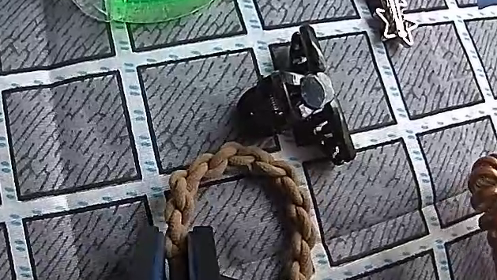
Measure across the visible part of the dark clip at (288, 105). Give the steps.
Real size ≈ 3.2 cm
Endpoints: (242, 121), (334, 90)
Size in the image = √((334 - 242)² + (121 - 90)²) = 97 px
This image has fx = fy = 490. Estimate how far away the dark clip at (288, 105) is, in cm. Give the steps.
Depth = focal length · real size / size in the image = 490 · 3.2 / 97 = 16.2 cm
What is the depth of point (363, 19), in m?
0.172
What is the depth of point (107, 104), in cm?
15.7
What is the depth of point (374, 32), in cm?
17.1
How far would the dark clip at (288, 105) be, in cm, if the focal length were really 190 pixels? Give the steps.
Depth = focal length · real size / size in the image = 190 · 3.2 / 97 = 6.3 cm
